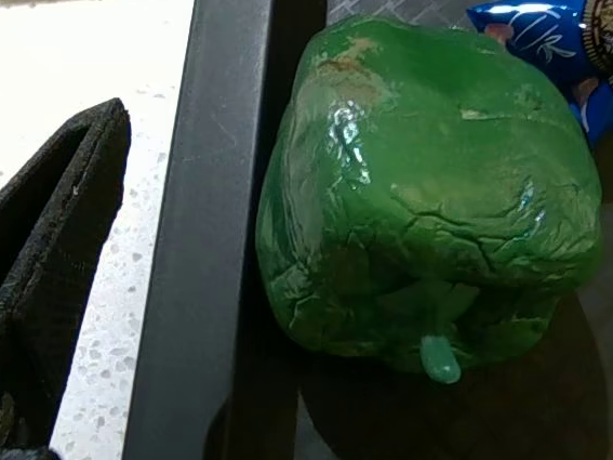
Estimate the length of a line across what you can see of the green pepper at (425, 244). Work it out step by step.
True size ≈ 8.7 cm
Edges: (396, 369), (477, 32)
Size in pixels = √((477 − 396)² + (369 − 32)²) = 347 px
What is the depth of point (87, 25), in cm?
25.6
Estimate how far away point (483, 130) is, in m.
0.15
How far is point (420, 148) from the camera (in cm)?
14.9
